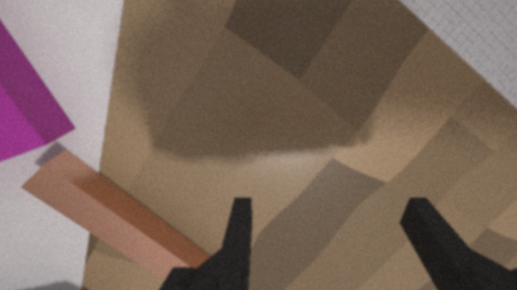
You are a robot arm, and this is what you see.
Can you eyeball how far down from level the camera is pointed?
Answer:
65 degrees
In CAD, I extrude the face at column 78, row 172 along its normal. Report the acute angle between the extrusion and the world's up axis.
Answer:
90 degrees
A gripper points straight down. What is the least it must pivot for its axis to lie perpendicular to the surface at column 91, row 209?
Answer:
0 degrees
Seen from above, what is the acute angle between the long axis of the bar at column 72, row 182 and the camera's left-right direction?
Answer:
50 degrees
